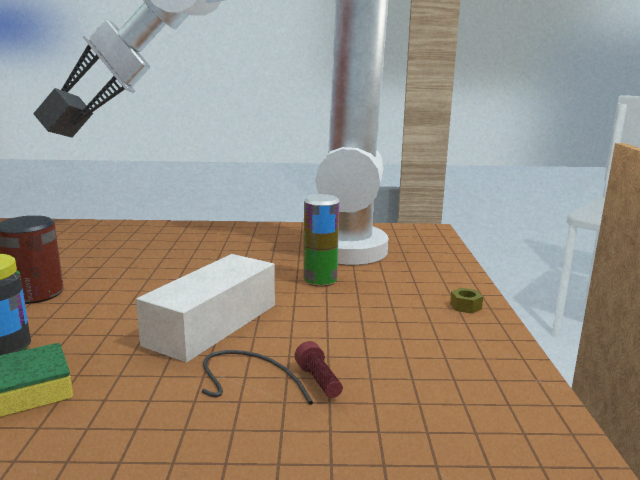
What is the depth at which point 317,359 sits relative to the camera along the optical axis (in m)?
0.625

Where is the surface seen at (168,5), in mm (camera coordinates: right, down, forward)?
(-243, -377, 921)

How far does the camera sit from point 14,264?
2.144 feet

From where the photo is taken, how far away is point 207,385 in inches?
24.31

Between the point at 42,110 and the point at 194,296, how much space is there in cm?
54.1

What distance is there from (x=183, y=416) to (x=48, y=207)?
11.648 feet

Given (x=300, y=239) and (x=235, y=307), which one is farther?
(x=300, y=239)

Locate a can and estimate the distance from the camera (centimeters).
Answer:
(34, 255), 78.4 centimeters

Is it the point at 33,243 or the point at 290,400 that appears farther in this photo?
the point at 33,243

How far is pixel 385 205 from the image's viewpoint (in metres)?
2.719

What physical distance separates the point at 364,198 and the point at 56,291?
0.483 metres

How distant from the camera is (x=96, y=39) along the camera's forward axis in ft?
3.243

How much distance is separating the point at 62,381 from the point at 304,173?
4.285 metres

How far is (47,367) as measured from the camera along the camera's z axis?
58.7 cm

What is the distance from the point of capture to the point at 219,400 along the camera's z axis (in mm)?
592

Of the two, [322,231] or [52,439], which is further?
[322,231]

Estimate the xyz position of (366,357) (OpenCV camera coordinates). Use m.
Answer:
(0.055, 0.139, 0.678)

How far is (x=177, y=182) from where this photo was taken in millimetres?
4426
